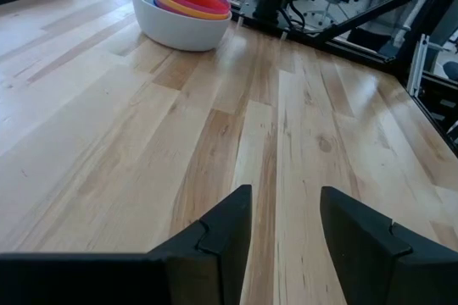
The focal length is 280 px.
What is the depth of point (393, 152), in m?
0.399
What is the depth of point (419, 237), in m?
0.066
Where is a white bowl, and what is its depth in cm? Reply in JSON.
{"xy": [186, 33], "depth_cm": 41.8}
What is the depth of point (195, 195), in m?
0.240
